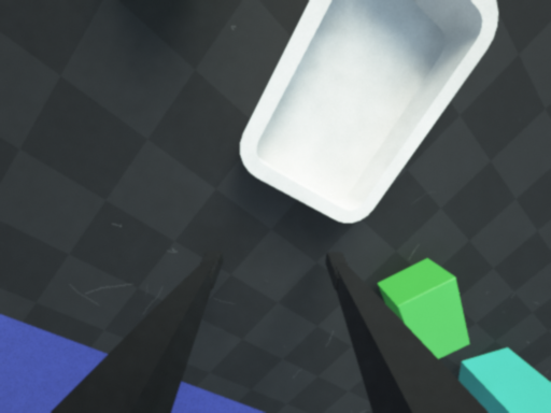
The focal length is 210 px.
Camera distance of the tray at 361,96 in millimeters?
approx. 119 millimeters
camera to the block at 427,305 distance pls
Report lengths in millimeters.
approx. 150 millimeters
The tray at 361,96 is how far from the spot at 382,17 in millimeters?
approx. 38 millimeters
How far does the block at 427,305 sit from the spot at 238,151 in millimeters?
approx. 172 millimeters
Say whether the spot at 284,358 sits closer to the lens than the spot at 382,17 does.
no
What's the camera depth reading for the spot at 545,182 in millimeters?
approx. 159 millimeters
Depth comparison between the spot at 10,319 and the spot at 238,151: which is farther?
the spot at 10,319
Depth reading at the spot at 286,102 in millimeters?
approx. 115 millimeters
